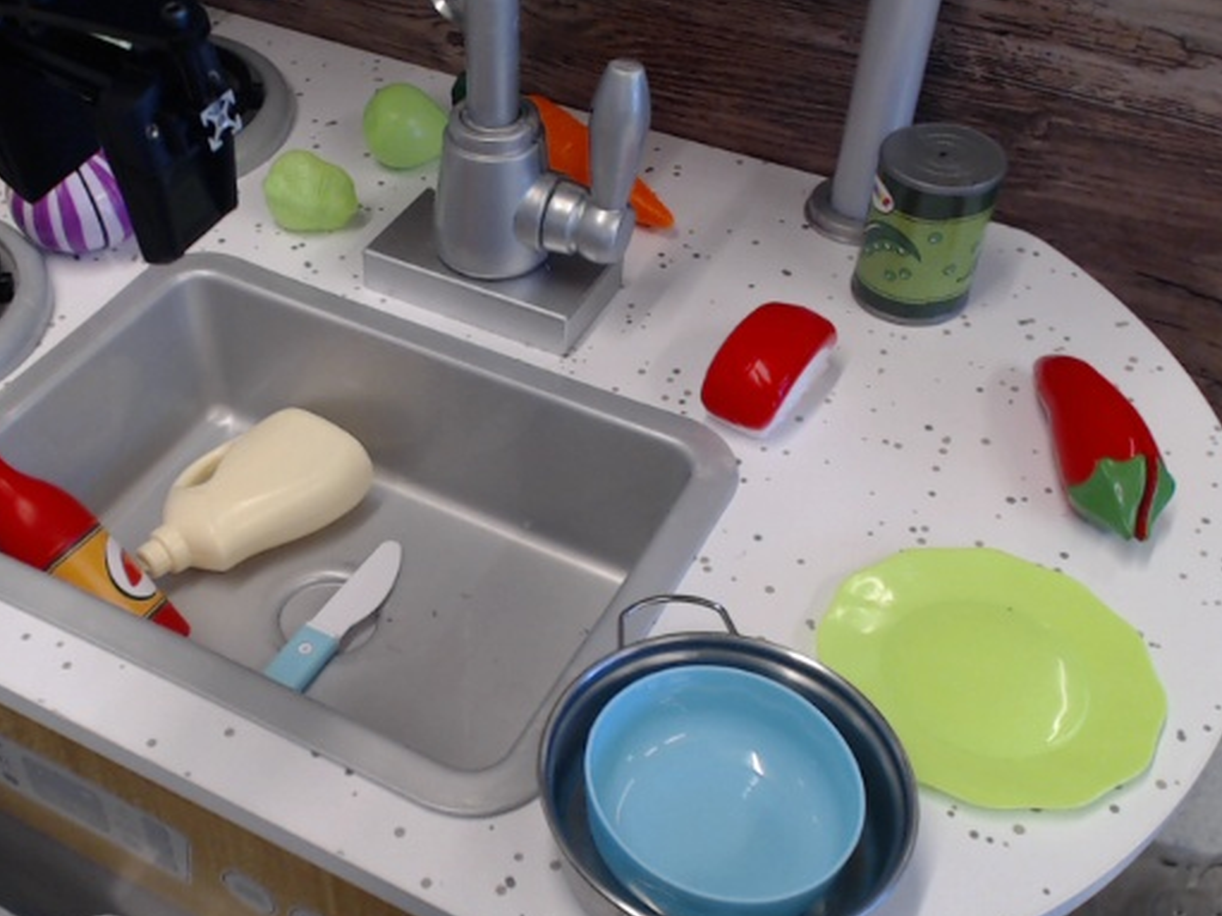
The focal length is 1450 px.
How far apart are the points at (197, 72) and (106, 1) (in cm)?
2.5
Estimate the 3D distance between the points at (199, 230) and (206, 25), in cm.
6.4
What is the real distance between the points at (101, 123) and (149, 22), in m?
0.028
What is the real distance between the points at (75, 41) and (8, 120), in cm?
4.0
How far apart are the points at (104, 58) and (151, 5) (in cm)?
2.8
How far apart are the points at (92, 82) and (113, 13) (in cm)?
2.7
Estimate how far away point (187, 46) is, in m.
0.298
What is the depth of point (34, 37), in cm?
33.6
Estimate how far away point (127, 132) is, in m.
0.314
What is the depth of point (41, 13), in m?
0.309
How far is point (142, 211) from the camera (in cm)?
33.6
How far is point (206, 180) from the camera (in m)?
0.349
